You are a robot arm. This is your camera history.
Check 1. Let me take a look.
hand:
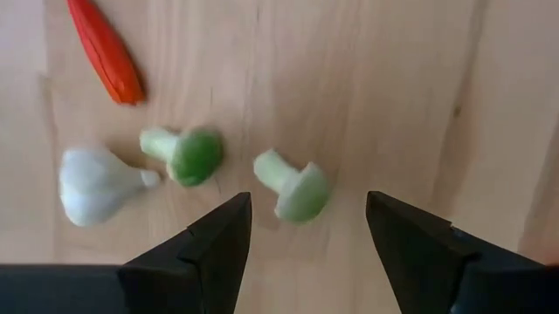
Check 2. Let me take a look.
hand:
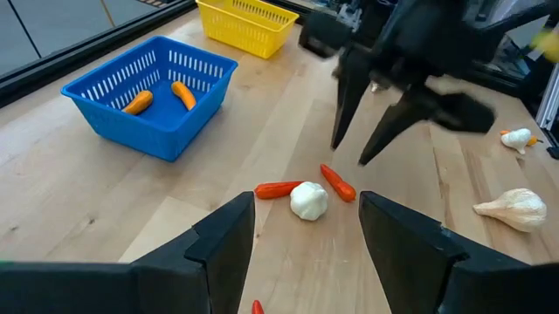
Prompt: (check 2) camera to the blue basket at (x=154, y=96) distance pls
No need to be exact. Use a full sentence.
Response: The camera is separated from the blue basket at (x=154, y=96) by 35 centimetres.

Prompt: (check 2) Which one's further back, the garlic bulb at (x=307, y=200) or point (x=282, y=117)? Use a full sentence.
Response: Of the pair the garlic bulb at (x=307, y=200) and point (x=282, y=117), the one farther out is point (x=282, y=117).

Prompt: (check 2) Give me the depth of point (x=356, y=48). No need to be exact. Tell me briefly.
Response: Measured from the camera, point (x=356, y=48) is 25 centimetres away.

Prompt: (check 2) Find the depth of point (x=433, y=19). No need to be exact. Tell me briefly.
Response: The range from the camera to point (x=433, y=19) is 20 centimetres.

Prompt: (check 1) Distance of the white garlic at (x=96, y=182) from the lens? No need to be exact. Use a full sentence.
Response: Seen from the camera, the white garlic at (x=96, y=182) lies at a depth of 11 centimetres.

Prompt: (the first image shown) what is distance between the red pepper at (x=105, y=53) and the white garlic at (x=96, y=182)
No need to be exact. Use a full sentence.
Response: The segment joining the red pepper at (x=105, y=53) and the white garlic at (x=96, y=182) has a length of 5 centimetres.

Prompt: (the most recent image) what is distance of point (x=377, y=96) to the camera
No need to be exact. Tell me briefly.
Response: The distance from the camera to point (x=377, y=96) is 48 centimetres.

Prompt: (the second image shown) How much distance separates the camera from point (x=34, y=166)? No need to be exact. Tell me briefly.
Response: Point (x=34, y=166) has a depth from the camera of 25 centimetres.

